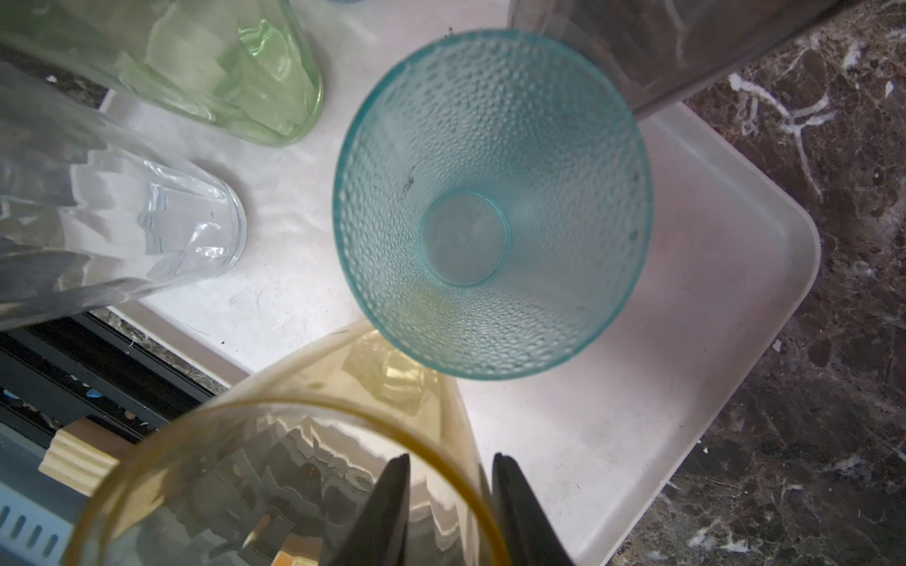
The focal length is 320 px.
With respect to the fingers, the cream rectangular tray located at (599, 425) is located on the right.
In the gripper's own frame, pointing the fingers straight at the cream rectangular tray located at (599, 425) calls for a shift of 3.9 inches to the right and 3.0 inches down.
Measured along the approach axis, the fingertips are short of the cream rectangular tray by 3.4 inches.
